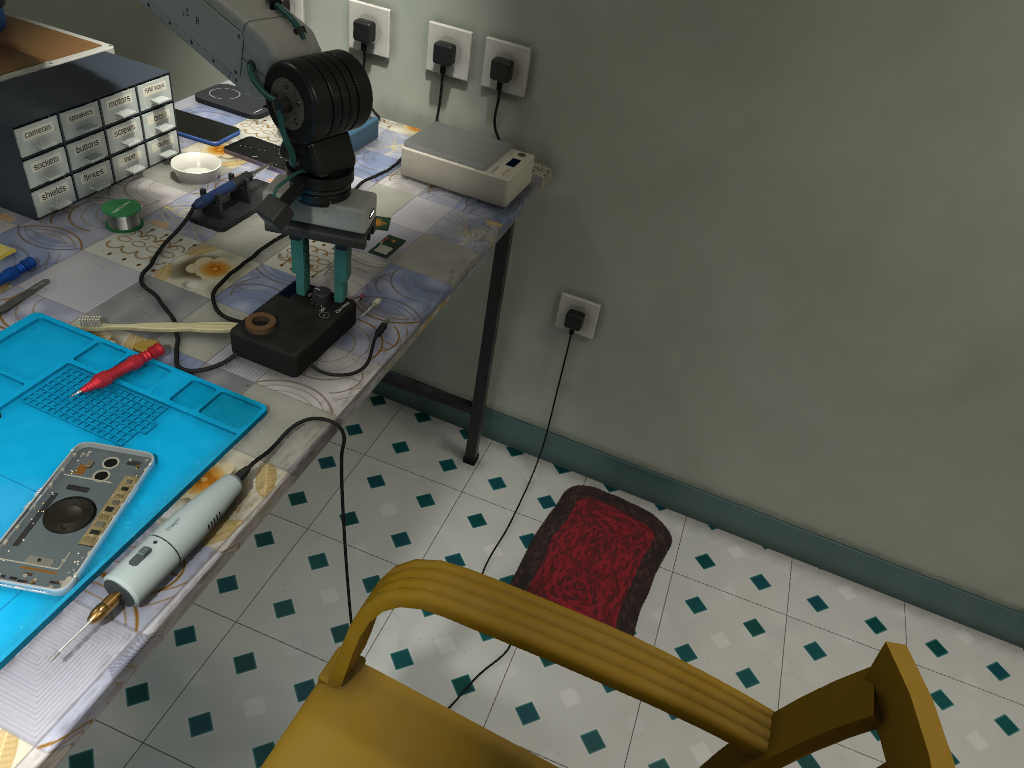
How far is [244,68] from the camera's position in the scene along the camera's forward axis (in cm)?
76.0

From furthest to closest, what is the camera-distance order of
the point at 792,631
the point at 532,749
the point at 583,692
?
the point at 792,631 > the point at 583,692 > the point at 532,749

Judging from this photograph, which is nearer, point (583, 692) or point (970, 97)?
point (970, 97)

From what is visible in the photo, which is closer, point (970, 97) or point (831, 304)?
point (970, 97)

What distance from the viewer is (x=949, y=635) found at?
1.605m

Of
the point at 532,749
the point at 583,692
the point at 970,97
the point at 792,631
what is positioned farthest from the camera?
the point at 792,631

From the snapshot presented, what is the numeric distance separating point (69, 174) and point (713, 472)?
130.2 centimetres

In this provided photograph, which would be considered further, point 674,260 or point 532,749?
point 674,260

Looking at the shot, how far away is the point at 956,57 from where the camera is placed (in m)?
1.086

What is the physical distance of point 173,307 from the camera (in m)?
0.918

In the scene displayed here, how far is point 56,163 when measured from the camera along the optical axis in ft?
3.324

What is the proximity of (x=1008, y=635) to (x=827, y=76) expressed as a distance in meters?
1.219

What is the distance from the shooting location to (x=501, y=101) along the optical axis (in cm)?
137.8

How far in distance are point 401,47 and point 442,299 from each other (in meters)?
0.629

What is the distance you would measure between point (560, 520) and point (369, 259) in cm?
84.0

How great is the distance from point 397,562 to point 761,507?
789 millimetres

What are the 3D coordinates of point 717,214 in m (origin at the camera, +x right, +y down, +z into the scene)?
(0.360, -0.297, 1.344)

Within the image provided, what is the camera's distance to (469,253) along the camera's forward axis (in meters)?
1.111

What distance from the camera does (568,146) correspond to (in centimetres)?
137.8

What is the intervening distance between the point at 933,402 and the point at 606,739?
83.6cm

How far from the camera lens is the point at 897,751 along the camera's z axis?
53.9 centimetres

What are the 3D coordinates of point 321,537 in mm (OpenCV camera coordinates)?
(-390, 314, 1570)

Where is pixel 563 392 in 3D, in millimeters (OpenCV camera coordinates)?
(114, 19, 1701)
